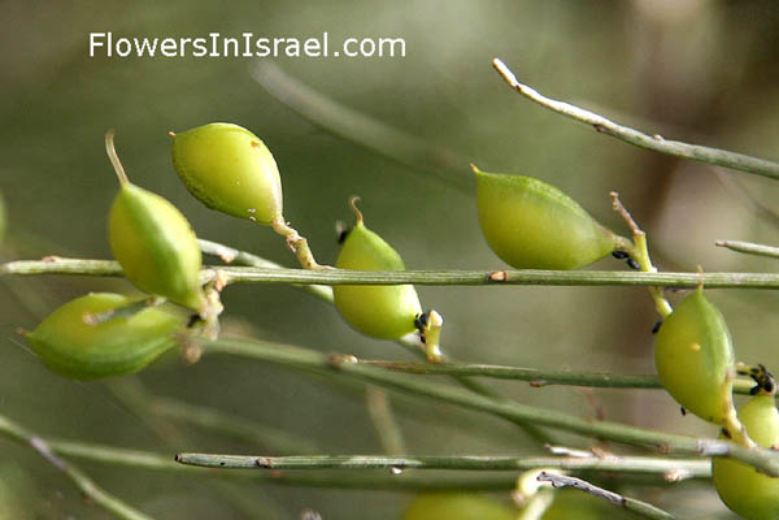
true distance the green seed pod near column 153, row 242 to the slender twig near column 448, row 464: 0.03 m
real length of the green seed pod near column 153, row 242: 0.02 m
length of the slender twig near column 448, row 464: 0.05 m
